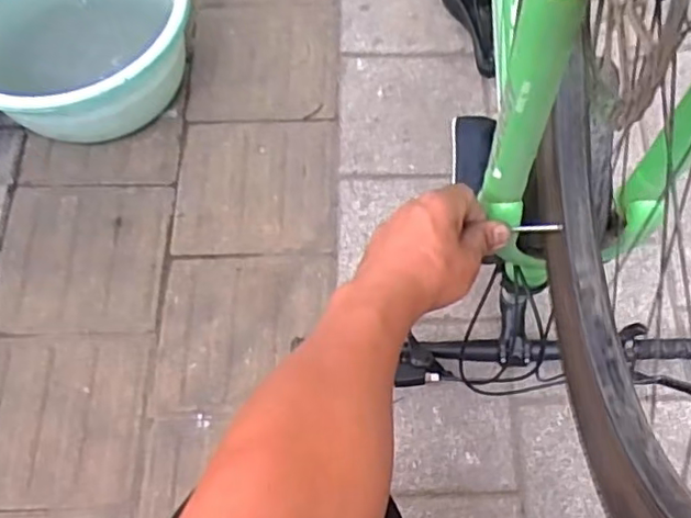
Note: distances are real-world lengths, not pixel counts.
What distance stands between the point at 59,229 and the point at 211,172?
0.786 feet

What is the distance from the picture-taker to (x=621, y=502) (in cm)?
36.2

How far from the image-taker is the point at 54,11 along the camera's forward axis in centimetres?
116.2

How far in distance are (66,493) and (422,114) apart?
76.9cm

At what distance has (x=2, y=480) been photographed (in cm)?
86.7

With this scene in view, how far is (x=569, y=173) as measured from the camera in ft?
1.780

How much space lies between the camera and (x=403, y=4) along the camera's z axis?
48.00 inches

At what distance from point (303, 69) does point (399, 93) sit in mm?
164

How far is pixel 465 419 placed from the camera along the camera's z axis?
859mm

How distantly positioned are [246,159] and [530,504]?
67.8 centimetres

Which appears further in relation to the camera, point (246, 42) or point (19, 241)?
point (246, 42)

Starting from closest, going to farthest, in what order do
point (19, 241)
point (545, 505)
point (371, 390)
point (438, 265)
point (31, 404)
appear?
point (371, 390) < point (438, 265) < point (545, 505) < point (31, 404) < point (19, 241)

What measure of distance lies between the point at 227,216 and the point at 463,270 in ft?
2.045

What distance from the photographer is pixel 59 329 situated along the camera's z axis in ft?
3.203

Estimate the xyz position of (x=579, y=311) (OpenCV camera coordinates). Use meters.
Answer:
(0.182, 0.040, 0.493)

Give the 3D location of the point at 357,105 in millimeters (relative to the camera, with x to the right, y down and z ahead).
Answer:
(26, -244, 1123)

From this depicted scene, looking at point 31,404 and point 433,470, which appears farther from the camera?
point 31,404

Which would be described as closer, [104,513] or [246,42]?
[104,513]

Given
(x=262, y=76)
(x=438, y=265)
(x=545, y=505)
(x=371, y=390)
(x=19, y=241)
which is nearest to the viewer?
(x=371, y=390)

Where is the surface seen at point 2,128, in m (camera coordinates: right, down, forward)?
(-0.548, -0.201, 1.172)

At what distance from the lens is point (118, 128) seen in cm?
109.3

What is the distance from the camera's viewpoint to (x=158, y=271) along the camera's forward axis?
101.2cm

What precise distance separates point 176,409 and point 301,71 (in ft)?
1.953
